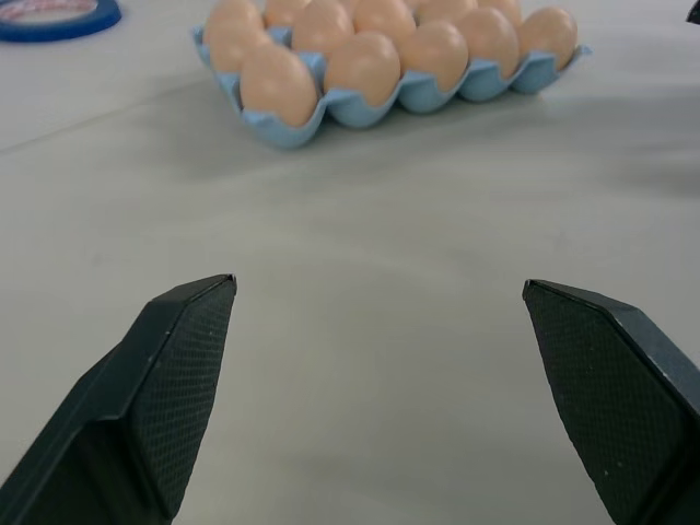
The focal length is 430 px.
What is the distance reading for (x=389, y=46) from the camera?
0.225 metres

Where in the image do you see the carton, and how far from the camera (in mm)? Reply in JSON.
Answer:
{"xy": [439, 96], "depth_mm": 248}

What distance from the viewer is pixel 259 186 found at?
216 mm

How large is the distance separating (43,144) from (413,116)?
0.709 ft

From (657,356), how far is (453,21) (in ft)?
0.887

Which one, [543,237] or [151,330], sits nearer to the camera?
[151,330]

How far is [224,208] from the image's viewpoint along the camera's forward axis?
0.664ft

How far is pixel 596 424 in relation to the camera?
0.241ft

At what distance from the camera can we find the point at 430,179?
0.219 m

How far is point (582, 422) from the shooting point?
3.06 inches

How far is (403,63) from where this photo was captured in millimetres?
242

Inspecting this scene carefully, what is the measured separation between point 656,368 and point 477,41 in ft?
0.784

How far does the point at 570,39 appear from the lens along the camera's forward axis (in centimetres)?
26.2

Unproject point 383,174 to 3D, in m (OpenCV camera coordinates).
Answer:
(0.018, -0.046, 0.222)

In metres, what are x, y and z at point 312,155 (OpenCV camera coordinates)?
(-0.020, -0.059, 0.235)

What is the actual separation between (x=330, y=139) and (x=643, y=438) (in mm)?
214

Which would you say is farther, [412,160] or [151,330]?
[412,160]

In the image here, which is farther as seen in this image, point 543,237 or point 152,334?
point 543,237
